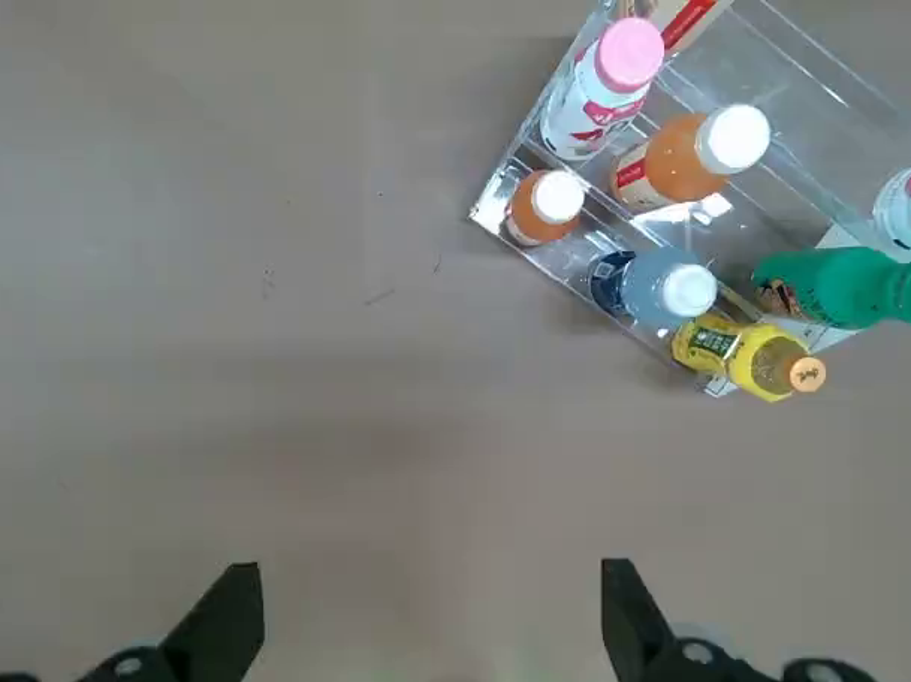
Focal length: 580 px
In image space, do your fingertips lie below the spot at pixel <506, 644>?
Nope
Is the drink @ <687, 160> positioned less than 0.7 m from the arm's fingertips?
Yep
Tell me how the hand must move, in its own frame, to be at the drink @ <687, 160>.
Right 0.153 m, then up 0.161 m, then forward 0.249 m
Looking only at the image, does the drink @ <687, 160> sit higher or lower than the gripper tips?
Higher
